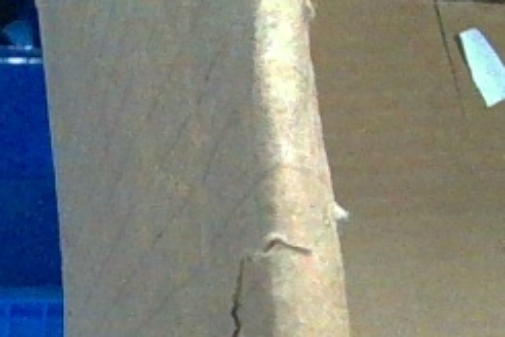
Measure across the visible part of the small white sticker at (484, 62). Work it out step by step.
Real size ≈ 3.1 cm
Edges: (468, 30), (503, 100)
Apparent size = √((503 - 468)² + (100 - 30)²) = 78 px
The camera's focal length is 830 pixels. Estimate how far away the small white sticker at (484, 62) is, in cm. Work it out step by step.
Distance from the camera = focal length × real size / apparent size = 830 × 3.1 / 78 = 33.0 cm
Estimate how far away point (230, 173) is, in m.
0.077
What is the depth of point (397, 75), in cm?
31.1
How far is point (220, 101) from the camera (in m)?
0.080
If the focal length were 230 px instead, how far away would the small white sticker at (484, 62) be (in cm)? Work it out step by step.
Distance from the camera = focal length × real size / apparent size = 230 × 3.1 / 78 = 9.1 cm
